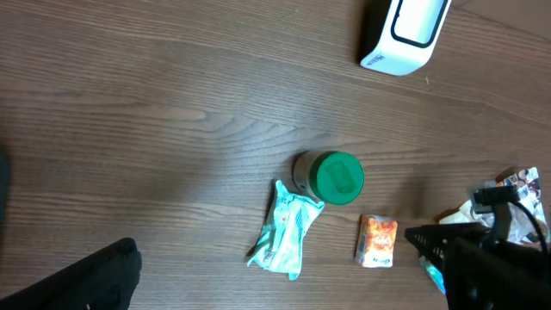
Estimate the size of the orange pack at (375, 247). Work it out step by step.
Physical span ≈ 7.7 cm
Edges: (373, 267), (379, 216)
Span in the image = √((379 - 373)² + (267 - 216)²) = 51 px
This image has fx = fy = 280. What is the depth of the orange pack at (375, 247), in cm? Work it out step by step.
Distance = focal length · physical span / span in the image = 280 · 7.7 / 51 = 42.3 cm
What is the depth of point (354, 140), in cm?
43.8
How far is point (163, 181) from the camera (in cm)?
36.2
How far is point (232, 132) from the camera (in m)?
0.39
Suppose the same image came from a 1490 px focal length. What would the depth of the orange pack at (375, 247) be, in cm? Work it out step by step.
Distance = focal length · physical span / span in the image = 1490 · 7.7 / 51 = 225.0 cm
